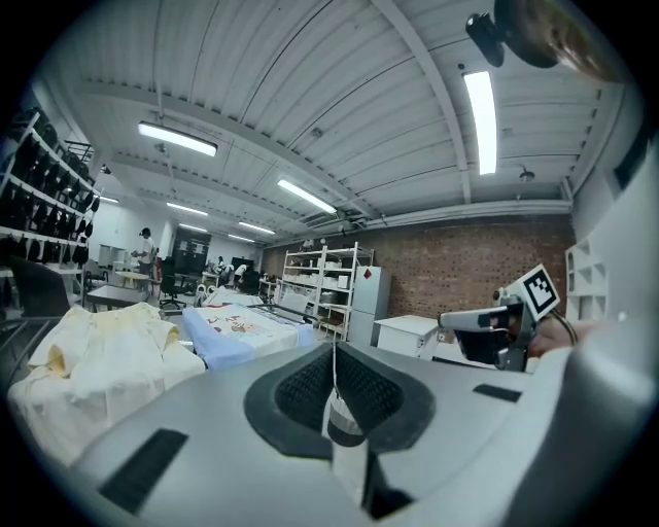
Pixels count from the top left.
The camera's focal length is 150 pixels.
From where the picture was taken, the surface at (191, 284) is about 12.9 feet away.
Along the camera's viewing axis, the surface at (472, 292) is 6.6 feet out.
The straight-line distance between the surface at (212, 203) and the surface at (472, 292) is 21.4 feet.
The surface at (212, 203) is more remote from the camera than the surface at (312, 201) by 3.6 feet.
